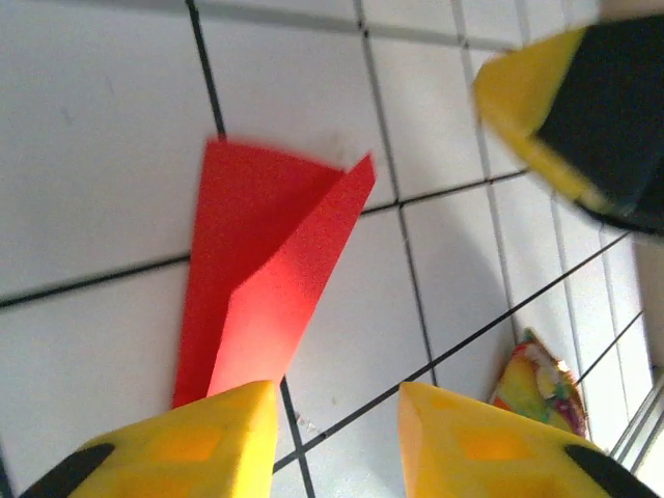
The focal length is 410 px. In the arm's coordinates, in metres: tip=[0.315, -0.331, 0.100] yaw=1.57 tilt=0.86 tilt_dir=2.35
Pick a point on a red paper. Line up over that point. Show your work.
Red paper: at (277, 213)
Spot straight below the gripper: (192, 355)
Error right in the image ≈ 0.036 m
Error up in the image ≈ 0.061 m
Image right, in the arm's axes = (cos(yaw), sin(yaw)) = (cos(1.57), sin(1.57)) = (0.001, 1.000)
Image up, in the arm's axes = (-sin(yaw), cos(yaw)) = (-1.000, 0.001)
Move = error right * image right + error up * image up = 0.036 * (0.001, 1.000) + 0.061 * (-1.000, 0.001) = (-0.061, 0.036) m
New position = tip + move = (0.315, -0.331) + (-0.061, 0.036) = (0.254, -0.295) m
Distance to move = sqrt((-0.061)^2 + 0.036^2) = 0.071 m
Lined up before the move (within 0.02 m)? 0.071 >= 0.02, so no
